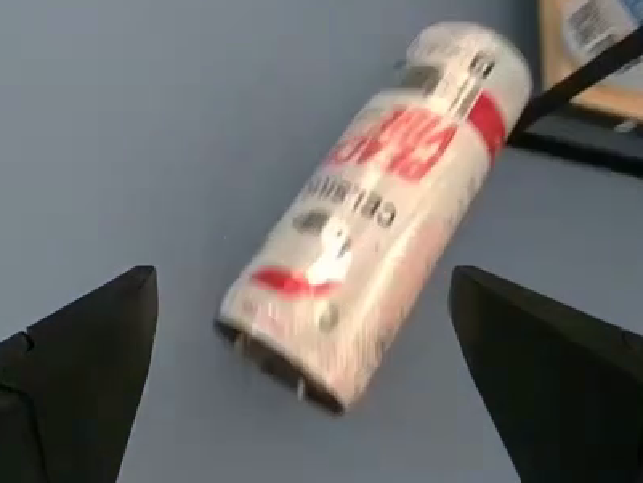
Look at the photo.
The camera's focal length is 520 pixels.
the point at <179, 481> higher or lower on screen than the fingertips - lower
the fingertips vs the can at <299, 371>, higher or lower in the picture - higher
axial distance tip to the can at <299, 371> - 4.2cm
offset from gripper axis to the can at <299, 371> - right 0.3cm; down 5.4cm
